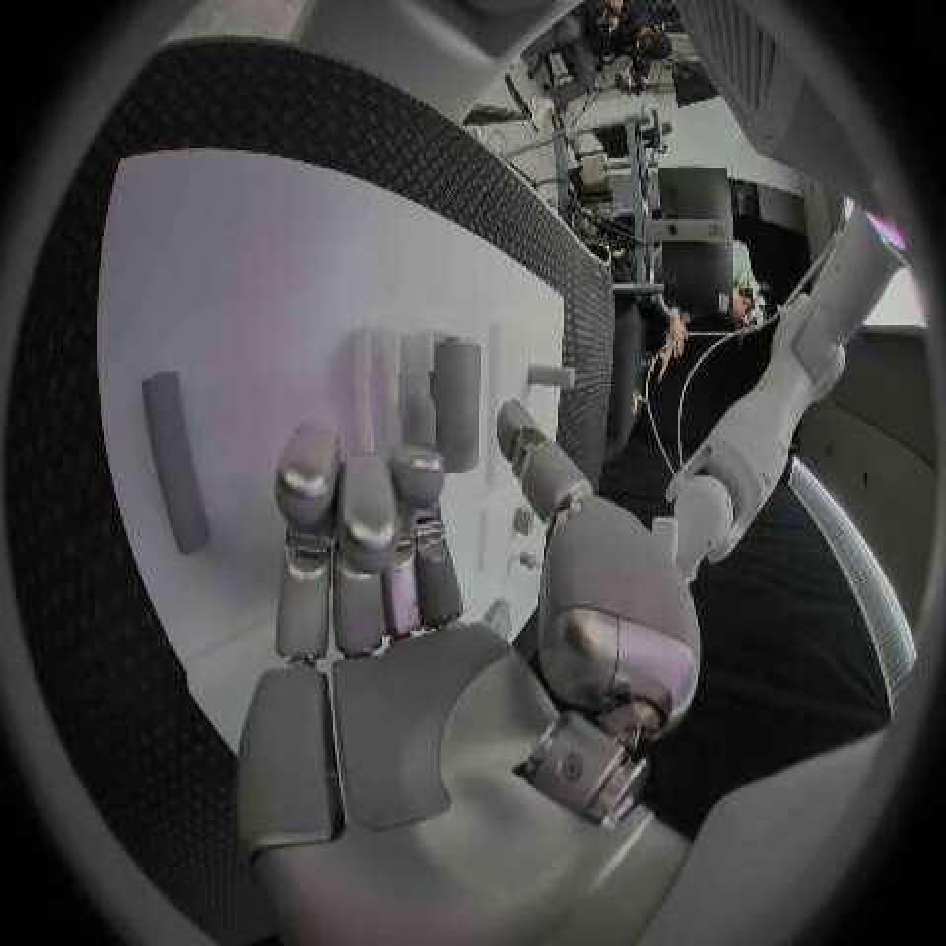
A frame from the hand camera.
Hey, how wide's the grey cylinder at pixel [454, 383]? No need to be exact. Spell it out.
Twenty-four millimetres.
